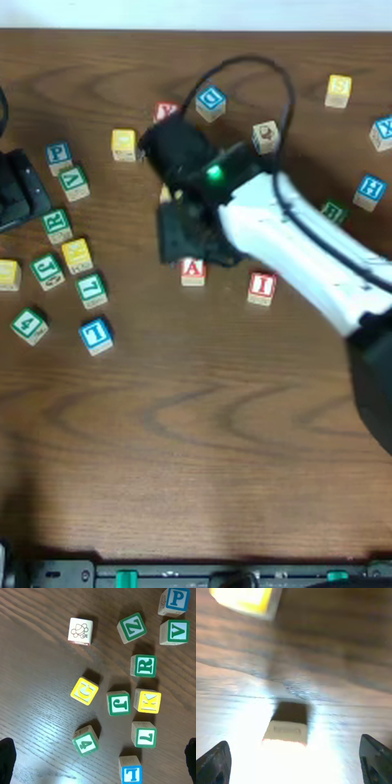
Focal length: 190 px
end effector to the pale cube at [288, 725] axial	1.7 inches
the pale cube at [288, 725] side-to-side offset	0.1 inches to the left
